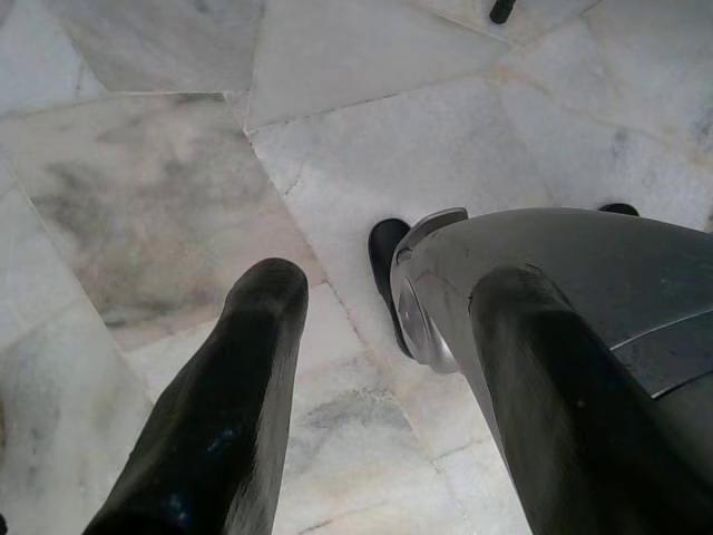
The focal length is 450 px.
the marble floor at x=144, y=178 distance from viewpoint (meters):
0.581
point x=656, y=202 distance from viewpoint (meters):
0.576
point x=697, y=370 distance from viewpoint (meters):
0.085
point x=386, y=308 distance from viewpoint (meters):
0.594
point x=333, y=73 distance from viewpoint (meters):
0.564
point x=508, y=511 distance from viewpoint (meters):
0.630
